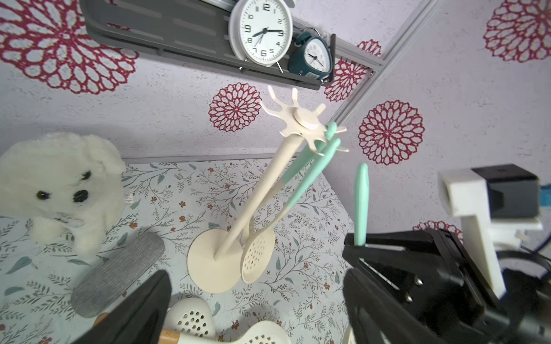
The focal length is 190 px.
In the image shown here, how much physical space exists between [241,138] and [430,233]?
0.571m

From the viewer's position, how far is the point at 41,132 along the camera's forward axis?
412 mm

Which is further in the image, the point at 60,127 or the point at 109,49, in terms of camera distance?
the point at 60,127

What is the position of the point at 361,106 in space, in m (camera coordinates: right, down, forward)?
(0.383, -0.230, 0.741)

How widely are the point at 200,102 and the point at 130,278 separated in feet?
1.312

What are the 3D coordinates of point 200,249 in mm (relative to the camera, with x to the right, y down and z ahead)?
(-148, 177, 461)

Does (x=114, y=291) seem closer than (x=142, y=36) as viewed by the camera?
No

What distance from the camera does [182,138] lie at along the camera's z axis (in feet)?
1.914

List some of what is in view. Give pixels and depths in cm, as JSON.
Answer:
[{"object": "plush dog", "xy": [59, 185], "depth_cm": 26.1}]

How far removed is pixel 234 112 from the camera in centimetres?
58.3

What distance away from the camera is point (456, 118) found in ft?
1.713

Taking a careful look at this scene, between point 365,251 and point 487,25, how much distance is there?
65.4cm

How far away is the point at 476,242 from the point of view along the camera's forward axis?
0.144m

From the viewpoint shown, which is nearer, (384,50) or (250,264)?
(250,264)

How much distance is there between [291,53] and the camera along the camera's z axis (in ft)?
1.401

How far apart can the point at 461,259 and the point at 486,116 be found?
0.538 metres

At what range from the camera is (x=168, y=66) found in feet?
1.376

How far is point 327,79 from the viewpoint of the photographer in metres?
0.477
